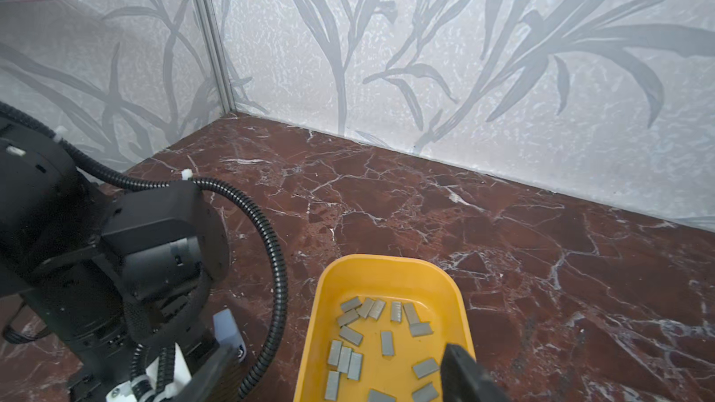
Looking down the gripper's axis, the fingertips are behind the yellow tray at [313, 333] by 0.155 m.
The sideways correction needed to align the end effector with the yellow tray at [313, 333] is 0.022 m left.
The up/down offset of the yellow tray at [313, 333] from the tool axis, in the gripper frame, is 0.183 m down.
